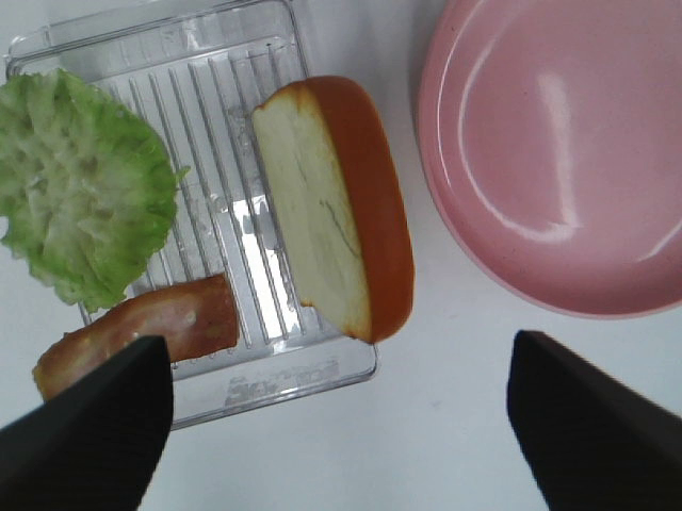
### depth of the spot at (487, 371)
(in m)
approx. 0.315 meters

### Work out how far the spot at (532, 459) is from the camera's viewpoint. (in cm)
approx. 11.0 centimeters

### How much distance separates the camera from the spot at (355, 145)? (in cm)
approx. 16.5 centimeters

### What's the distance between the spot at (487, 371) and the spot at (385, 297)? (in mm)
approx. 169 millimeters

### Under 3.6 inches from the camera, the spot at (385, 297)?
no

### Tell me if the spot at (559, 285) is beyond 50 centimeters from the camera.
no

